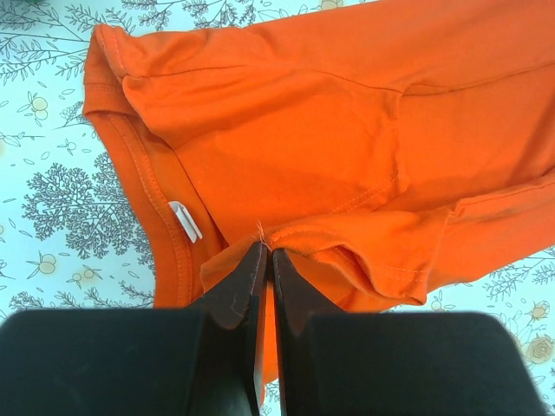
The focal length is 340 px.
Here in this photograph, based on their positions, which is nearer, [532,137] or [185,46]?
[185,46]

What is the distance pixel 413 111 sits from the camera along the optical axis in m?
0.28

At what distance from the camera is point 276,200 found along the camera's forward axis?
263 mm

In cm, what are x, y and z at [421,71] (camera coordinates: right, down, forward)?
(12.2, -11.3, 27.3)

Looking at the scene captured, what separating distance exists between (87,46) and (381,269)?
258mm

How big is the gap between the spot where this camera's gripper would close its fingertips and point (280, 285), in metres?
0.05

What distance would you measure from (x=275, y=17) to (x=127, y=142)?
14.9 cm

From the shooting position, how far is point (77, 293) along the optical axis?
0.847 feet

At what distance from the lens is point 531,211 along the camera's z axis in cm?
29.1

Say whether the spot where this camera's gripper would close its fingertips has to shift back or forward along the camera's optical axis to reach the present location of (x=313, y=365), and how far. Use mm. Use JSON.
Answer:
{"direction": "back", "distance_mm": 117}

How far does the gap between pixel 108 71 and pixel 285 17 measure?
13.7cm

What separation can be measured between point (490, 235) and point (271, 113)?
8.28 inches

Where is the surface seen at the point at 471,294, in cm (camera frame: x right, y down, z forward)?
(18.2, 7.6, 30.6)

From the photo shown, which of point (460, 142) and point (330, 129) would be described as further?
point (460, 142)

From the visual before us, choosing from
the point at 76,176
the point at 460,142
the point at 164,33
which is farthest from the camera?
the point at 460,142

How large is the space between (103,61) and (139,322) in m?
0.25

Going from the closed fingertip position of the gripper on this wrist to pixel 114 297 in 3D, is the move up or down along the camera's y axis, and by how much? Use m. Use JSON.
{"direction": "down", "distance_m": 0.049}

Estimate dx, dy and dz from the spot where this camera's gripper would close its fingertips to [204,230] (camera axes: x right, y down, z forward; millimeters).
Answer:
(-48, -4, 104)

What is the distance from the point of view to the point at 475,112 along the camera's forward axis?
290 millimetres

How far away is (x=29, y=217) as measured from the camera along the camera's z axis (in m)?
0.25

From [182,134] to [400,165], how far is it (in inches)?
6.86

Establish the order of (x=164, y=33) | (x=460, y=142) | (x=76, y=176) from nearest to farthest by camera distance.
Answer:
(x=164, y=33) → (x=76, y=176) → (x=460, y=142)

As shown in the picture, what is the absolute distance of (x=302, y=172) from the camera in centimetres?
26.5

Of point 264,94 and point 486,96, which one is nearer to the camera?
point 264,94

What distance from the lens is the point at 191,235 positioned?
0.24 meters

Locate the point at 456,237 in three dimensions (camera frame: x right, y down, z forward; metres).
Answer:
(0.153, 0.022, 0.277)

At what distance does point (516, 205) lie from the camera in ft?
0.90
